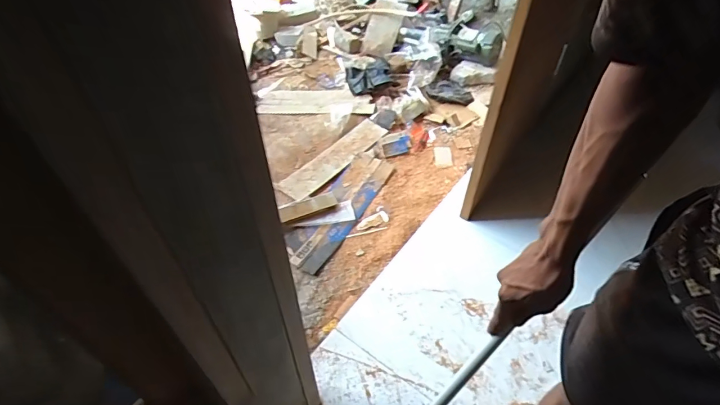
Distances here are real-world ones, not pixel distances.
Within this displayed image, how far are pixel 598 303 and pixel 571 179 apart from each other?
0.201 metres

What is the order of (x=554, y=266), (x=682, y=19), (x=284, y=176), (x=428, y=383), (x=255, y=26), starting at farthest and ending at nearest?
(x=255, y=26)
(x=284, y=176)
(x=428, y=383)
(x=554, y=266)
(x=682, y=19)

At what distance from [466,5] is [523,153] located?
115.5 cm

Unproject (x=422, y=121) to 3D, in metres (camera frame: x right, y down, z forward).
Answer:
(0.278, -0.364, 1.931)

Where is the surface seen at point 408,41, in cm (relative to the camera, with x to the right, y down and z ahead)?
(25.2, -83.1, 223.0)

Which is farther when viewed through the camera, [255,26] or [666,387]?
[255,26]

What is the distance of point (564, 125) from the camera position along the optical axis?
1.520 m

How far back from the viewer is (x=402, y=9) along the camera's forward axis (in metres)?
2.276

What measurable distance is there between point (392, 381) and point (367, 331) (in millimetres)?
159

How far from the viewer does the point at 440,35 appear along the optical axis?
2.031 metres

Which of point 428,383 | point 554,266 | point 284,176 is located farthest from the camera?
point 284,176

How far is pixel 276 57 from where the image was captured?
2.259m

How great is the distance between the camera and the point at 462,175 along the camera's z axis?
5.636 feet

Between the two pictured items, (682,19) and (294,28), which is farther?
(294,28)

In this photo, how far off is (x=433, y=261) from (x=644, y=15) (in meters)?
1.159

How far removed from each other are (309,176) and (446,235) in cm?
58.5

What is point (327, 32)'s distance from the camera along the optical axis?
2.385 m

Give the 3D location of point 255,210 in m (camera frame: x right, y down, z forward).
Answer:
(-0.125, 0.010, 0.518)

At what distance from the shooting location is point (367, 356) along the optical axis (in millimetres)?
1218

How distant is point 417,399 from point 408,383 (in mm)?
47

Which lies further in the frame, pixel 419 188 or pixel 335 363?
pixel 419 188

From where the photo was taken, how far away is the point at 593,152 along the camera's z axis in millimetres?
441

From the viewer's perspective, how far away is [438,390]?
1154 millimetres
